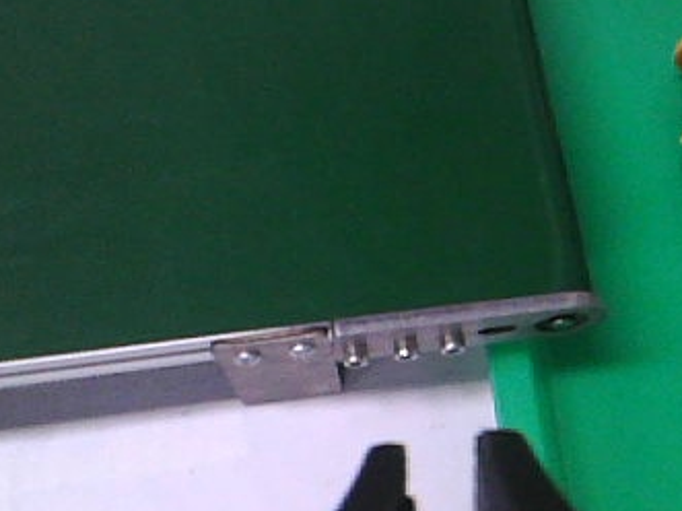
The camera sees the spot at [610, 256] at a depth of 14.2 inches.
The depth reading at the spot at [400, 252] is 11.6 inches.
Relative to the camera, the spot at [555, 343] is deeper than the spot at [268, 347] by 2.3 inches.
